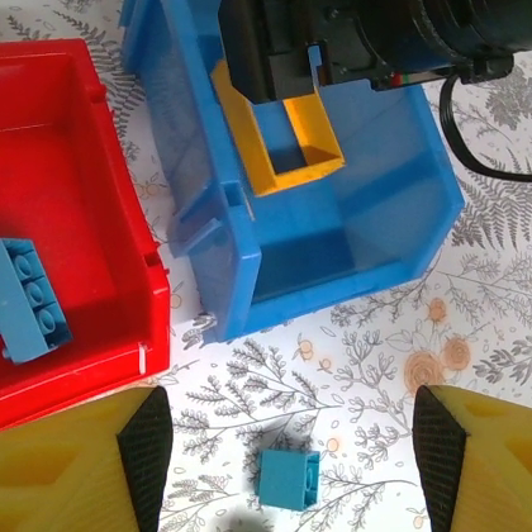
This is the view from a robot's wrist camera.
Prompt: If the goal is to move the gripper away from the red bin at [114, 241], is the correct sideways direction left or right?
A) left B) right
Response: B)

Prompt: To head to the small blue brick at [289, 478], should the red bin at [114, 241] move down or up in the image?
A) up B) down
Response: B)

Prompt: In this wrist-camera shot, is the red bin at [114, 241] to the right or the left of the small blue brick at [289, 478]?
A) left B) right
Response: A)

